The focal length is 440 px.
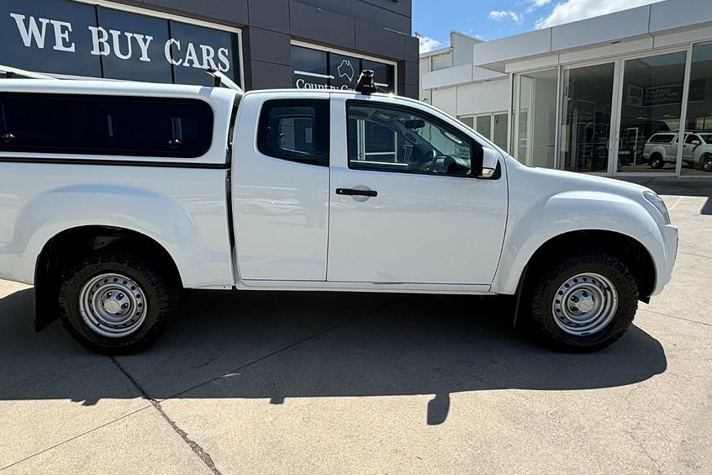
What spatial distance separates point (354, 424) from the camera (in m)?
2.73

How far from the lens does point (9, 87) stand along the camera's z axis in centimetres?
312

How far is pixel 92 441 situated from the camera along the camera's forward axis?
2449 mm

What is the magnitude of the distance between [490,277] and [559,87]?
1681cm

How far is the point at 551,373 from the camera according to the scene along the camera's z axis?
3.45 m

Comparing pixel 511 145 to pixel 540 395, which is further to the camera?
pixel 511 145

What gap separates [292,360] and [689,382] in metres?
2.84

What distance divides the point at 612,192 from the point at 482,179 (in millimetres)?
1048

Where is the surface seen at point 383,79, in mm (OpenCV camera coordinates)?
(729, -4426, 12188)

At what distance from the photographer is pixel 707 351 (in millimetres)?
3848

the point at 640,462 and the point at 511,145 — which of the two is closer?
the point at 640,462

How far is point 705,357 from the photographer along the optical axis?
374 cm

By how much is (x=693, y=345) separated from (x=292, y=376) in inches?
131

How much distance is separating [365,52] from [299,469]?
10556 millimetres

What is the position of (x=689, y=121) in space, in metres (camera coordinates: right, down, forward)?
(11.27, -4.00, 15.98)

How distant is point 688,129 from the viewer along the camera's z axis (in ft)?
52.6

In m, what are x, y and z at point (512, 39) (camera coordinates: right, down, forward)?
(5.93, -7.66, 17.23)

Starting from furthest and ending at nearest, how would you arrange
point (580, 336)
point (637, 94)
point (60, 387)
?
point (637, 94) → point (580, 336) → point (60, 387)

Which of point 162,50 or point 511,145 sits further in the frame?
point 511,145

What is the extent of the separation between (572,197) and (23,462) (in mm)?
3976

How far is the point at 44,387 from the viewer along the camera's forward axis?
296 cm

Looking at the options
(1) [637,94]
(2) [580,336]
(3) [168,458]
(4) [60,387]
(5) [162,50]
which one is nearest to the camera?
(3) [168,458]

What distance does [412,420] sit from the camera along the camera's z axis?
2805 mm
